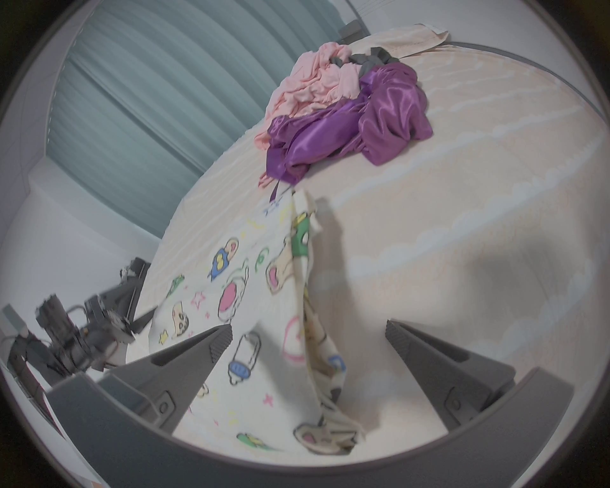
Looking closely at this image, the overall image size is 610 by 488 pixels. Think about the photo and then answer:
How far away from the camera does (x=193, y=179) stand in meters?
1.436

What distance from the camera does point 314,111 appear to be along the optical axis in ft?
1.058

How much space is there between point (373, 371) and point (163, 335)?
26.1cm

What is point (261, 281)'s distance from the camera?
112mm

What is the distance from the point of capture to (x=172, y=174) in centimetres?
133.4

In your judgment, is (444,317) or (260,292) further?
(260,292)

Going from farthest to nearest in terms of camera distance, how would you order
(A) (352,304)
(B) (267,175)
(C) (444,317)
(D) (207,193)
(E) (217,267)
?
(D) (207,193) → (B) (267,175) → (E) (217,267) → (A) (352,304) → (C) (444,317)

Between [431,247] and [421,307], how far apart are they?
0.130 feet

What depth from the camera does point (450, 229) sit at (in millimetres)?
89

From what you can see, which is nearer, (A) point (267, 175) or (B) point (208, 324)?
(B) point (208, 324)

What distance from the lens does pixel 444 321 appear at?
7.0 centimetres

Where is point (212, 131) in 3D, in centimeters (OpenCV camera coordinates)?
(-78.0, -95.9, 111.3)

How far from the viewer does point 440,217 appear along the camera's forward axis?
3.77 inches

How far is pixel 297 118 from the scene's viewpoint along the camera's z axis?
244 millimetres

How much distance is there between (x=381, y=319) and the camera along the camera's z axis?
91mm

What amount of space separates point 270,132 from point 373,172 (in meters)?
0.248

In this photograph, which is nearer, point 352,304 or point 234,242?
point 352,304

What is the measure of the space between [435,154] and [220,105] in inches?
59.96

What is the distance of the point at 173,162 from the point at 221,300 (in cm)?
185.1

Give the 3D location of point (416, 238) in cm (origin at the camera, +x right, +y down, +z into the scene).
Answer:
(7.7, -0.4, 10.1)

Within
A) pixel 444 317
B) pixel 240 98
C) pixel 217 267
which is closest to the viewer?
pixel 444 317

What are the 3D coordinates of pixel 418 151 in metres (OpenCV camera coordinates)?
(0.113, -0.092, 0.129)

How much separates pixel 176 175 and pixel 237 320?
6.374 ft
